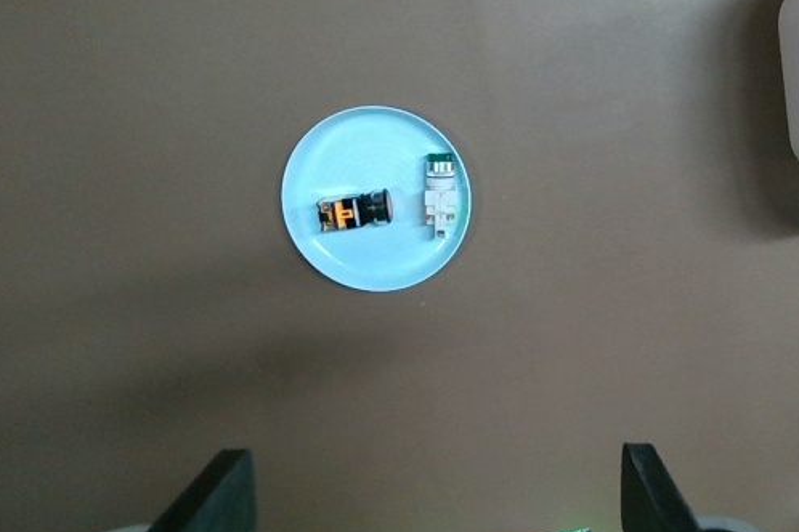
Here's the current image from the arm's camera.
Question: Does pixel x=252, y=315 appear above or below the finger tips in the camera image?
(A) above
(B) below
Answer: A

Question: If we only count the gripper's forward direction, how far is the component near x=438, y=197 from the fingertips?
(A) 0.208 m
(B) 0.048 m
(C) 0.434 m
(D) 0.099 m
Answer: C

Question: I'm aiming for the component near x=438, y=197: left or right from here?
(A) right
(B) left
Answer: B

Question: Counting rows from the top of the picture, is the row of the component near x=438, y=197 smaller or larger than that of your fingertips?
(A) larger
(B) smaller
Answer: B

